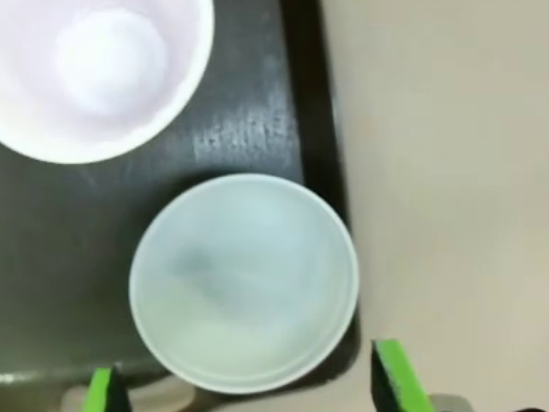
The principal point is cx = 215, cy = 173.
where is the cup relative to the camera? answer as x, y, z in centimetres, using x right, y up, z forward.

-7.5, 8.2, 27.5

